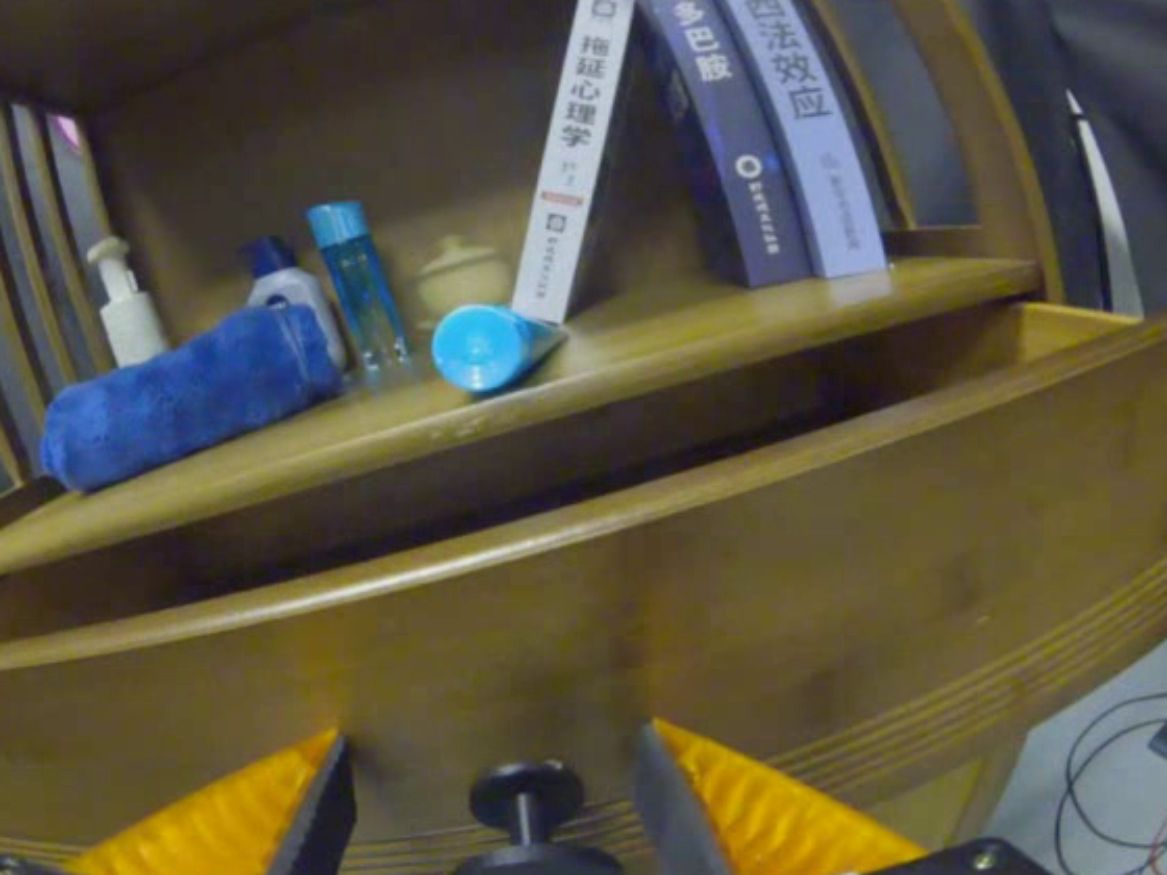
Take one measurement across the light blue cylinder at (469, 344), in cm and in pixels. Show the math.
True span: about 4.0 cm
Opposite edges: (432, 331), (538, 369)
Span in the image = sqrt((538 - 432)^2 + (369 - 331)^2) = 113 px
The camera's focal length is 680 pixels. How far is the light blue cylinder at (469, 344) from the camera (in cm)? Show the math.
Depth = focal length * true span / span in the image = 680 * 4.0 / 113 = 24.1 cm
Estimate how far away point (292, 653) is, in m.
0.137
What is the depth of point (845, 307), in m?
0.225
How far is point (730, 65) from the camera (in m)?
0.277
